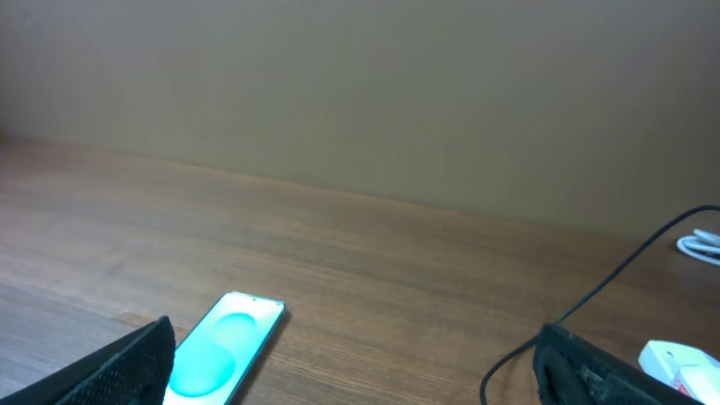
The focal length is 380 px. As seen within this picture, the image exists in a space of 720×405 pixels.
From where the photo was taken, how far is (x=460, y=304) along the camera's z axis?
1.325ft

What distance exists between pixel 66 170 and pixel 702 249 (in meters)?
1.02

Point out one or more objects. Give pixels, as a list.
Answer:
- cable (614, 274)

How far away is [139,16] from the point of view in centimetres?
63.1

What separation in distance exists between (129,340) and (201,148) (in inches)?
27.23

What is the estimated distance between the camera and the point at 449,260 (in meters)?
0.48

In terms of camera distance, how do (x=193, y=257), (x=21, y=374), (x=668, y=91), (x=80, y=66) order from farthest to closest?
(x=80, y=66) > (x=668, y=91) > (x=193, y=257) > (x=21, y=374)

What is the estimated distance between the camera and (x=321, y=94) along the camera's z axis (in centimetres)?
60.3

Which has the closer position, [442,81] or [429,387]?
[429,387]

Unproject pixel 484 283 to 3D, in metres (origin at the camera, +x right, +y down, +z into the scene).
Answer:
(0.146, 0.095, 0.442)

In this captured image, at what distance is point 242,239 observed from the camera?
491mm

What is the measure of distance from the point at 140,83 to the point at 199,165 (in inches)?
7.11

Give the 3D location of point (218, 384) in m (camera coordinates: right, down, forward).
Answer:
(-0.108, 0.139, 0.282)

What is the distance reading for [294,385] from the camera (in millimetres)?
297

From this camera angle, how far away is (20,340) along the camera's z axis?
0.32 metres

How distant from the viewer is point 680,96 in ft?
1.57

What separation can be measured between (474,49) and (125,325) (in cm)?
53.0

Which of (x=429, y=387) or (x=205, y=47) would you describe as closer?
(x=429, y=387)
